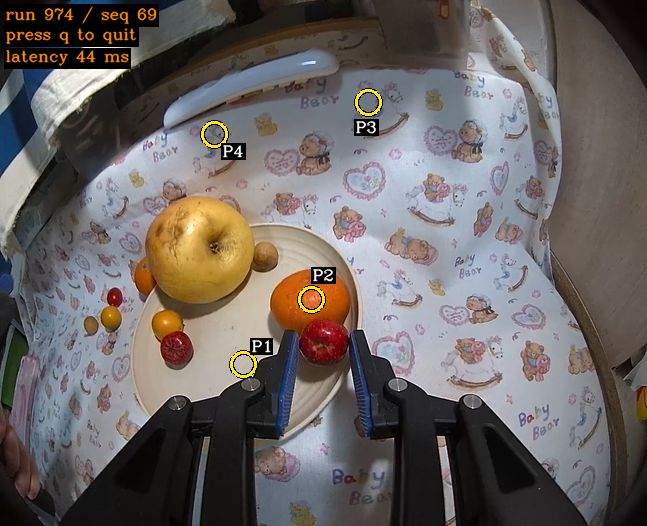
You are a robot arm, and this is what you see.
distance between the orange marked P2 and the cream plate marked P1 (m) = 0.073
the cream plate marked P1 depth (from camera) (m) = 0.161
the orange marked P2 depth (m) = 0.142
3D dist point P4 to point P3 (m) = 0.118
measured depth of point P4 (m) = 0.155
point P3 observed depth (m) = 0.148
